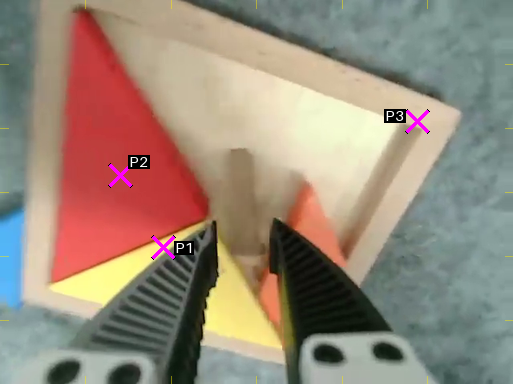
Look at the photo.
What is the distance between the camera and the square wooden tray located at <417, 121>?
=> 108 millimeters.
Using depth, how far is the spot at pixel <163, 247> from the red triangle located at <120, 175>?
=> 31 millimeters.
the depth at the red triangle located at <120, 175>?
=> 115 millimeters.
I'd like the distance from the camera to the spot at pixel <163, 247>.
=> 129 millimeters.
